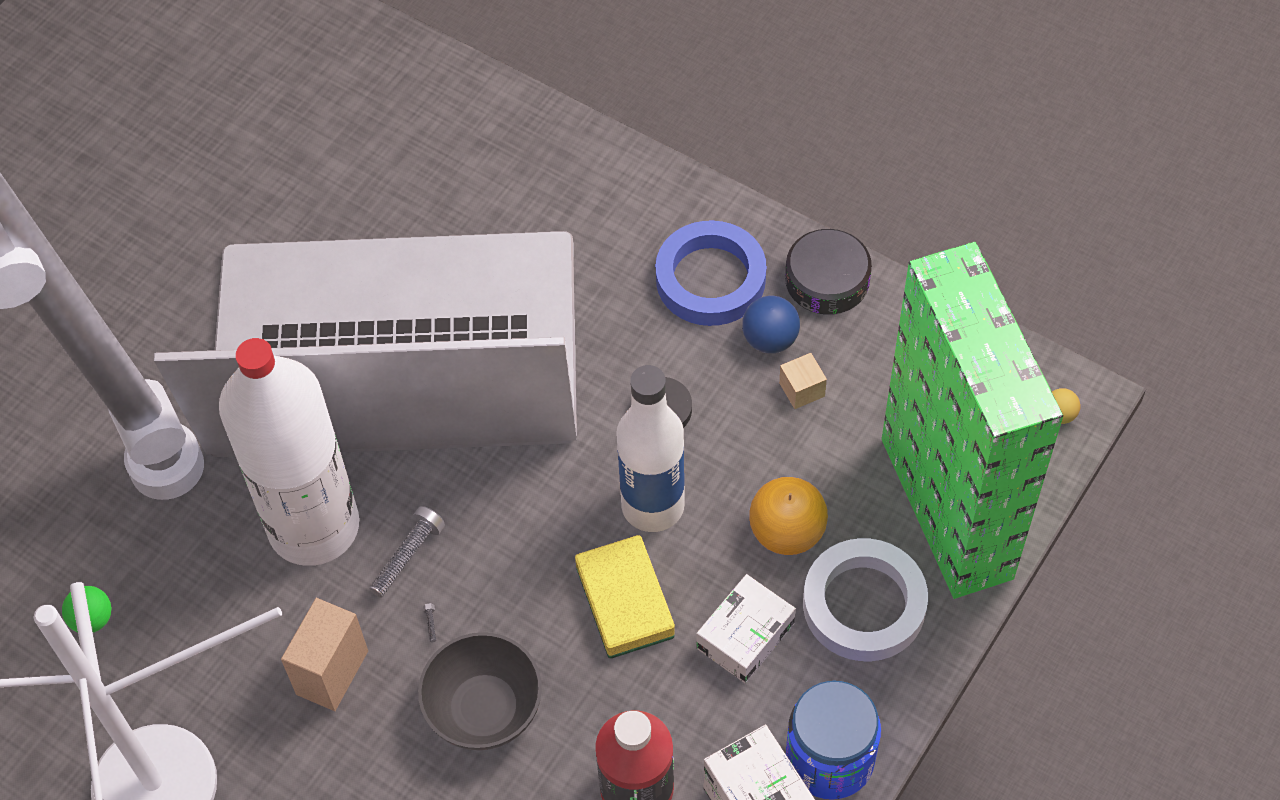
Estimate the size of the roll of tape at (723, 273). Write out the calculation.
True size ≈ 10.9 cm
Endpoints: (656, 273), (765, 273)
Size in pixels = 765 − 656 = 109 px
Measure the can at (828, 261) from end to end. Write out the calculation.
True size ≈ 8.9 cm
Endpoints: (828, 229), (828, 314)
Size in pixels = 314 − 229 = 85 px
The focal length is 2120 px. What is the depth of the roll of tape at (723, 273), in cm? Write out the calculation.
Depth = focal length × true size ÷ size in pixels = 2120 × 10.9 ÷ 109 = 212.0 cm
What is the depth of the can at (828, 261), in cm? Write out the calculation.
Depth = focal length × true size ÷ size in pixels = 2120 × 8.9 ÷ 85 = 222.0 cm
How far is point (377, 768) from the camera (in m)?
1.89
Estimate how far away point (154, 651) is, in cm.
195.2
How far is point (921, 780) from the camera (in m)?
2.54
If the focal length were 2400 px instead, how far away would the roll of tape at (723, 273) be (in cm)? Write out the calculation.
Depth = focal length × true size ÷ size in pixels = 2400 × 10.9 ÷ 109 = 240.0 cm
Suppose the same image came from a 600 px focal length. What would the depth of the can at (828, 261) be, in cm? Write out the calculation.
Depth = focal length × true size ÷ size in pixels = 600 × 8.9 ÷ 85 = 62.8 cm
